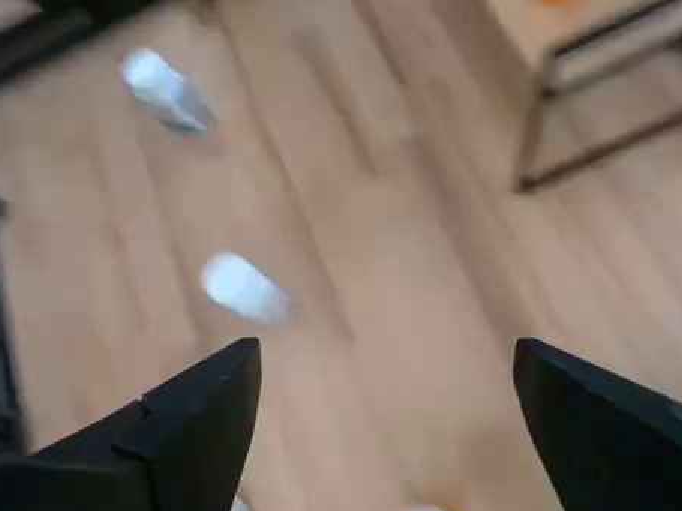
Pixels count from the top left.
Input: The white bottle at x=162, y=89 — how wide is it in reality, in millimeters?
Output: Roughly 42 mm.
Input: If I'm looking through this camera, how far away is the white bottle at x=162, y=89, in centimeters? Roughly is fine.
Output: The white bottle at x=162, y=89 sits about 46 cm away.
